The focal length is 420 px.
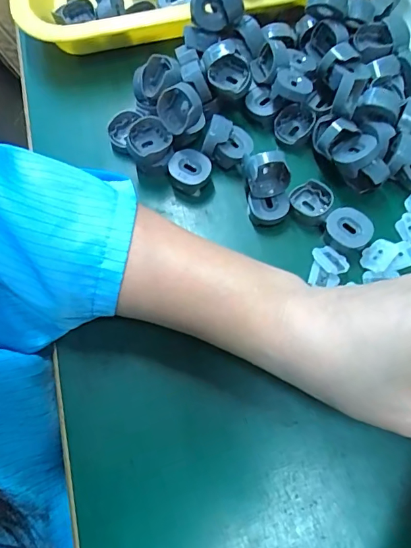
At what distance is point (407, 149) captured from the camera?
270 millimetres

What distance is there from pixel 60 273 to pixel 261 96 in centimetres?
19.2

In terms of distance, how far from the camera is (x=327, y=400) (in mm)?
190

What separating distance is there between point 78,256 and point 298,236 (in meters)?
0.14

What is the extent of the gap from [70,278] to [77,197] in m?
0.04

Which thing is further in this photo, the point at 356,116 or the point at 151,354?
the point at 356,116

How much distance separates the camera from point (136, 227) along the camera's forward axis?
21.8cm

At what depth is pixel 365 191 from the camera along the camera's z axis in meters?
0.28

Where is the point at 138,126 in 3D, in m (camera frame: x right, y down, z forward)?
(-0.043, -0.096, 0.276)

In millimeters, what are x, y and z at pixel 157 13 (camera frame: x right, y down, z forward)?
(-35, -187, 305)

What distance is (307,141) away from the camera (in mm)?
297

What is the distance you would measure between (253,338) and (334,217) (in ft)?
0.36

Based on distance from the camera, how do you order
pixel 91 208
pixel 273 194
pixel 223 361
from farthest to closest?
1. pixel 273 194
2. pixel 223 361
3. pixel 91 208

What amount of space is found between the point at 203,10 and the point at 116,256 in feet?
0.63

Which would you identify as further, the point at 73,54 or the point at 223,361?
the point at 73,54

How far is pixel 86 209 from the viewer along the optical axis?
214 mm

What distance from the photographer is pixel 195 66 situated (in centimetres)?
29.3

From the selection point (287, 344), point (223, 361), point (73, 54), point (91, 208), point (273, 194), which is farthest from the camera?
point (73, 54)

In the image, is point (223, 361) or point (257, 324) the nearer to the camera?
point (257, 324)

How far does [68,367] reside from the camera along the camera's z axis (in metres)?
0.25

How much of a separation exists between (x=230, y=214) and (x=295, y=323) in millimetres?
114

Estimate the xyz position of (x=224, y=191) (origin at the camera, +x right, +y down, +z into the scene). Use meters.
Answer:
(0.013, -0.057, 0.294)

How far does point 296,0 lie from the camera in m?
0.31
